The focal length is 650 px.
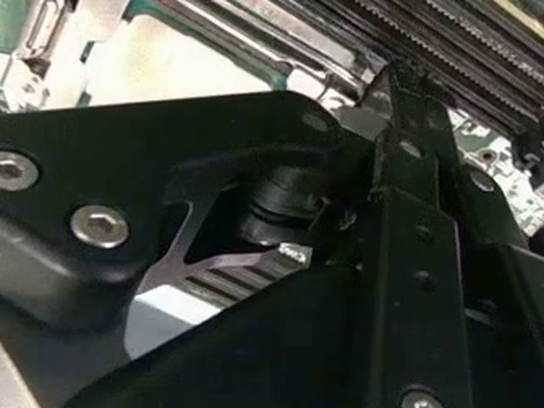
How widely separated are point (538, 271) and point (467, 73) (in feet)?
0.245

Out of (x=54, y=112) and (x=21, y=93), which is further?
(x=21, y=93)

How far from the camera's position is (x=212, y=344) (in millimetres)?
71

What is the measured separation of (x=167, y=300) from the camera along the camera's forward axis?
0.244 meters

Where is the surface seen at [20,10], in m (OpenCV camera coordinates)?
(-0.064, -0.050, 0.169)

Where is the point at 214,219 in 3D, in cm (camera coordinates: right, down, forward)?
(-0.9, 0.2, 10.8)

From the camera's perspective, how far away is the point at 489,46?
0.146 meters

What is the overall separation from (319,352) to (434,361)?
0.043 feet

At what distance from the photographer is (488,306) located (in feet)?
0.305

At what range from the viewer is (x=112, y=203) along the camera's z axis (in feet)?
0.255

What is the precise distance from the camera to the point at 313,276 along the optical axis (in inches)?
3.31

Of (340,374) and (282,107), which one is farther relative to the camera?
(282,107)

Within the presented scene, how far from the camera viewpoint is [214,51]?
0.157m

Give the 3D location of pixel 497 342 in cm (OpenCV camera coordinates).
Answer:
(3.1, 1.9, 8.7)

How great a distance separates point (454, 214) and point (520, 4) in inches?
2.28

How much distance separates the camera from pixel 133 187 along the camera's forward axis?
81mm

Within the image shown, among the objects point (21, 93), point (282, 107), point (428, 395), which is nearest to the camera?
point (428, 395)

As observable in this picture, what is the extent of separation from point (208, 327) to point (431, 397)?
0.98 inches

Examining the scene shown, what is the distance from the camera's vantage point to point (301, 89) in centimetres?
16.1

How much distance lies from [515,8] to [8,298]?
0.378 ft

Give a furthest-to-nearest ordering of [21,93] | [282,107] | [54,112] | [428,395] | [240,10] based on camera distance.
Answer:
[21,93] > [240,10] > [282,107] > [54,112] > [428,395]

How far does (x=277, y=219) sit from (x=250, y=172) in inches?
0.51

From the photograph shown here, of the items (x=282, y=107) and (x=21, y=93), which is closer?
(x=282, y=107)
